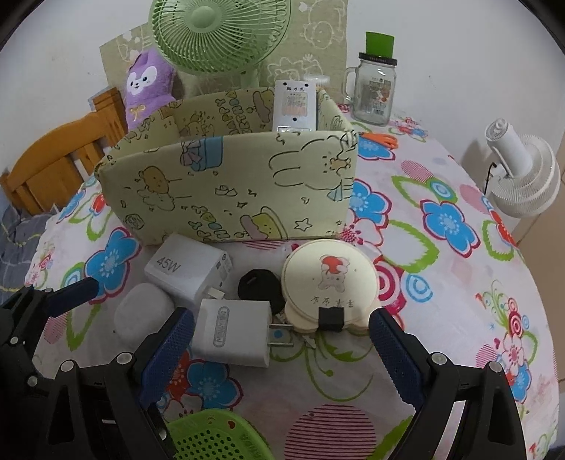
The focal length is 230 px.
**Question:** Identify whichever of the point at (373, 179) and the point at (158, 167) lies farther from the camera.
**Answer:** The point at (373, 179)

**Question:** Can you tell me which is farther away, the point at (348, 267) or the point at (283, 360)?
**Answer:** The point at (348, 267)

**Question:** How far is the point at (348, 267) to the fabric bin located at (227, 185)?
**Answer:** 10.5 centimeters

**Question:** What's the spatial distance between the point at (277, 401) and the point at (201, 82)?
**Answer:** 58.6 centimeters

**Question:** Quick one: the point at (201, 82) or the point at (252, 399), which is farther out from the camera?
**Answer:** The point at (201, 82)

